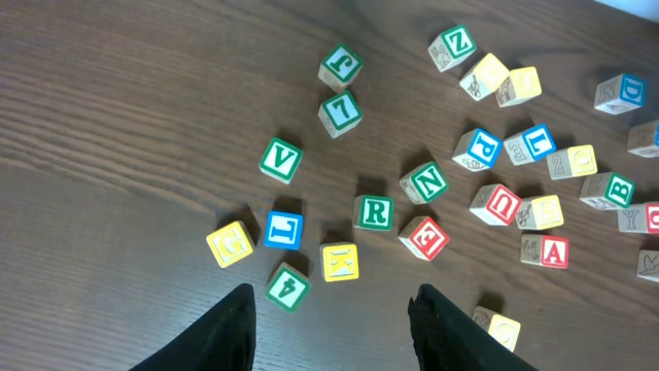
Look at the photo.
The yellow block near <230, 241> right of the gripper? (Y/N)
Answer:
N.
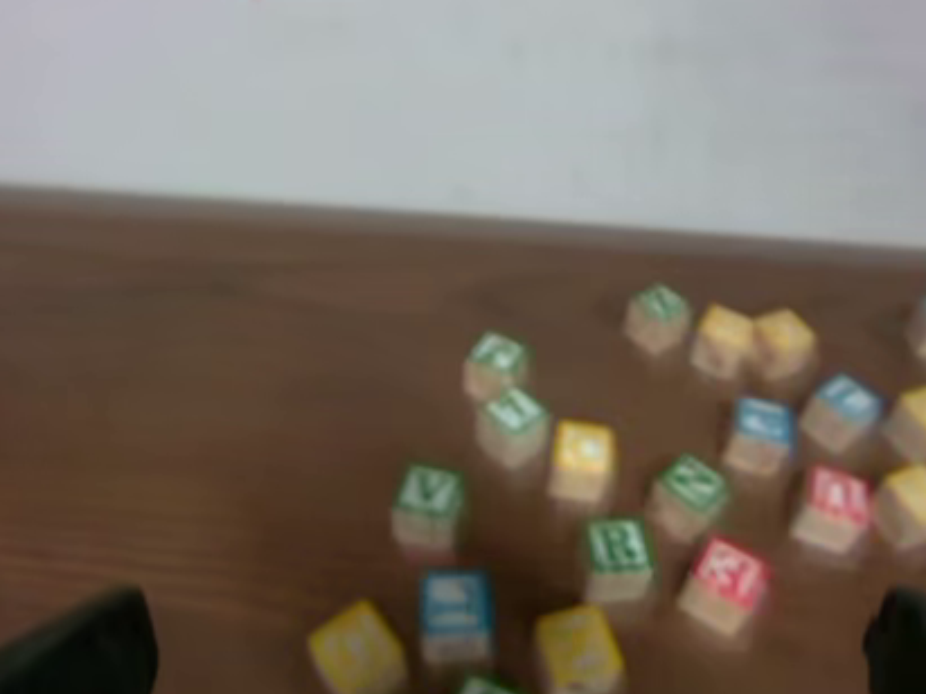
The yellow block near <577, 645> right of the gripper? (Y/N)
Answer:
Y.
